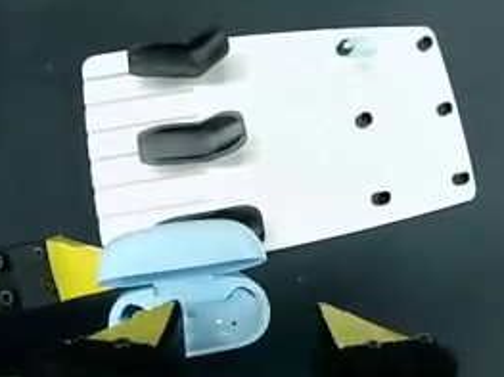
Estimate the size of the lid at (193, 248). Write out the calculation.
Physical size ≈ 4.4 cm
Edges: (99, 261), (257, 240)
Size in pixels = √((257 - 99)² + (261 - 240)²) = 159 px
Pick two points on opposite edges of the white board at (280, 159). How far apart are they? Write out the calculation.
Physical size ≈ 15.9 cm
Edges: (266, 35), (291, 246)
Size in pixels = √((291 - 266)² + (246 - 35)²) = 212 px
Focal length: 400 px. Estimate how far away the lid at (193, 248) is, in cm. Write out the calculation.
Depth = focal length · physical size / size in pixels = 400 · 4.4 / 159 = 11.1 cm
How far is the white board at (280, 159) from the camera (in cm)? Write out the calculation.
Depth = focal length · physical size / size in pixels = 400 · 15.9 / 212 = 30.0 cm
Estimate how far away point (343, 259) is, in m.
0.29
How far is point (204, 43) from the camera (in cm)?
26.1
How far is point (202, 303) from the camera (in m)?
0.12
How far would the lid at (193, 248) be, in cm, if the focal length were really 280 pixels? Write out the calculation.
Depth = focal length · physical size / size in pixels = 280 · 4.4 / 159 = 7.7 cm
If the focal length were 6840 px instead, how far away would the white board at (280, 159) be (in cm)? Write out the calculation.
Depth = focal length · physical size / size in pixels = 6840 · 15.9 / 212 = 513.0 cm
